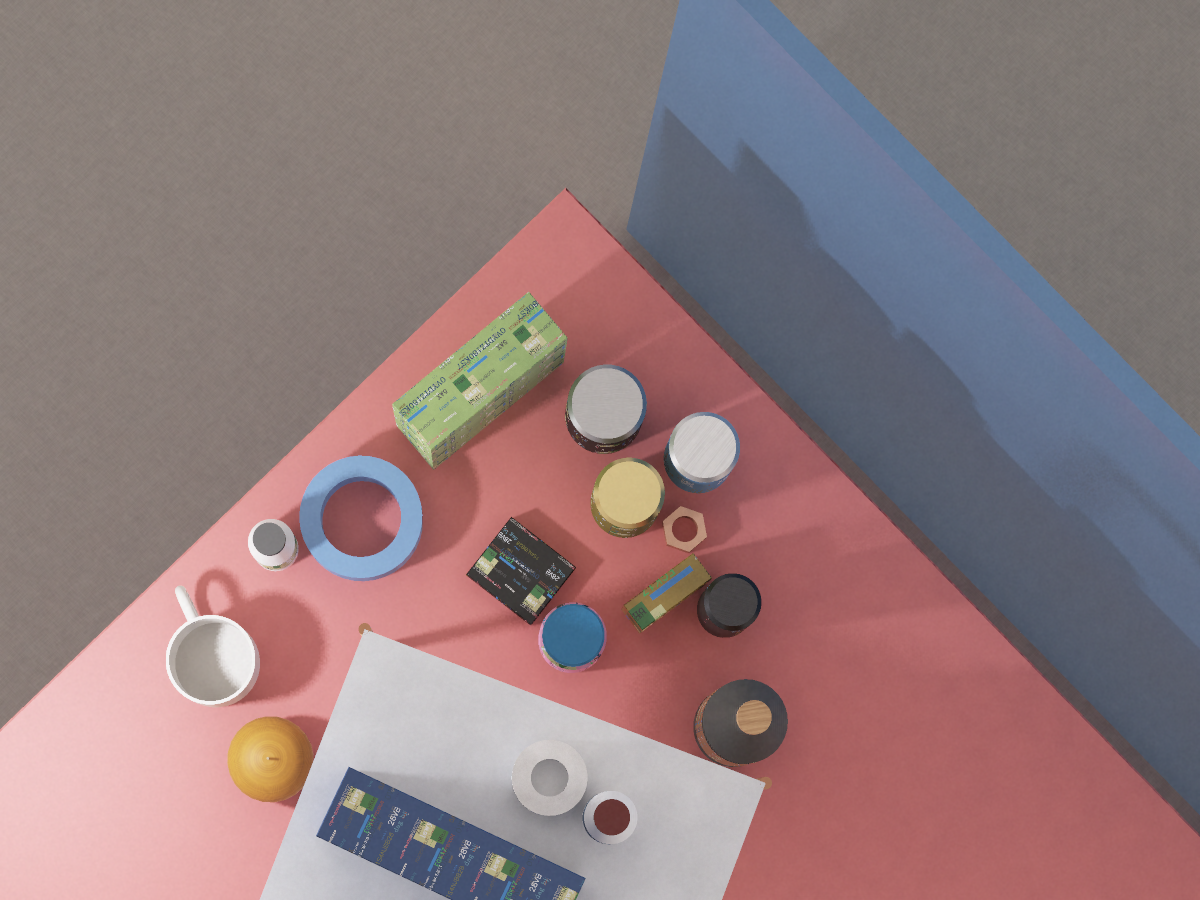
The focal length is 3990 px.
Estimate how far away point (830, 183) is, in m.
3.565
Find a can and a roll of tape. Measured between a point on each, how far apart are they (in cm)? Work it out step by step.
Can: pixel (701, 452), depth ≈ 368.9 cm
Roll of tape: pixel (566, 760), depth ≈ 338.3 cm
Gap in the image plane ≈ 28.8 cm
Depth gap = 368.9 - 338.3 = 30.6 cm
Total distance = √(gap in the image plane² + depth gap²) = √(28.8² + 30.6²) = 42.0 cm
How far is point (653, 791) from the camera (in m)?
3.401
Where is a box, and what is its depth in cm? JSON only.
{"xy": [437, 847], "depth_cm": 324.1}
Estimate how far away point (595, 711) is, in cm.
378.5
